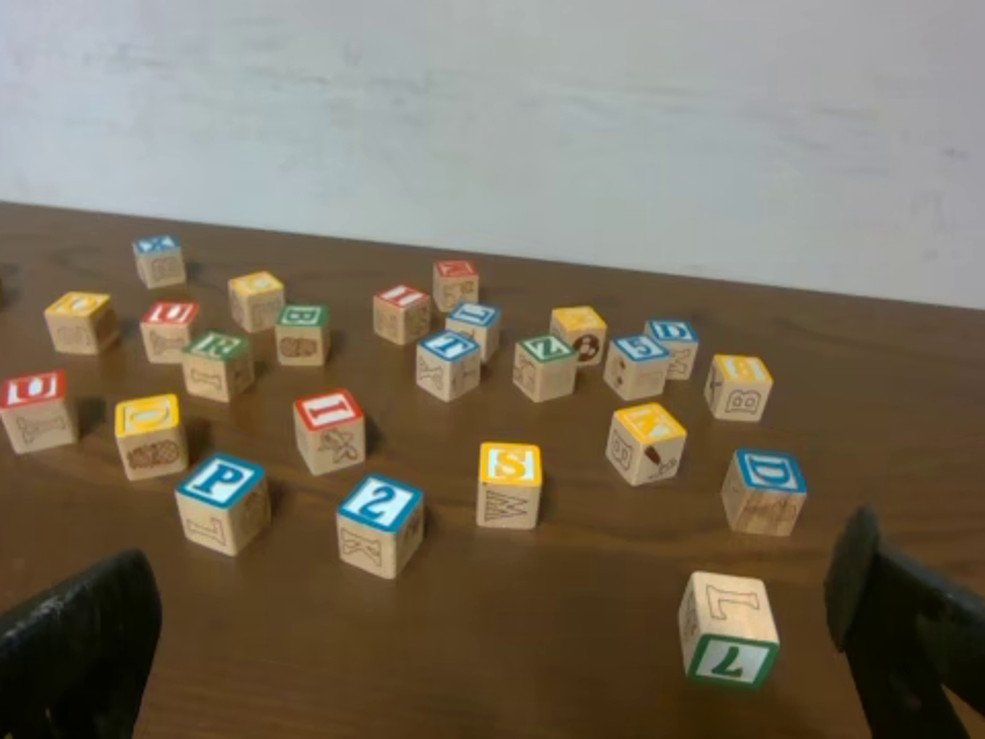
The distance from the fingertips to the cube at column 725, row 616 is 20cm.
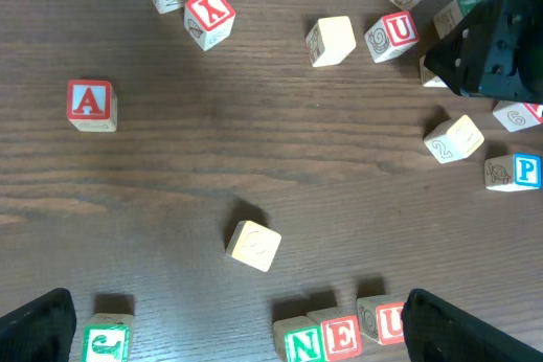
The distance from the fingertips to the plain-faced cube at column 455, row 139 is 29cm.
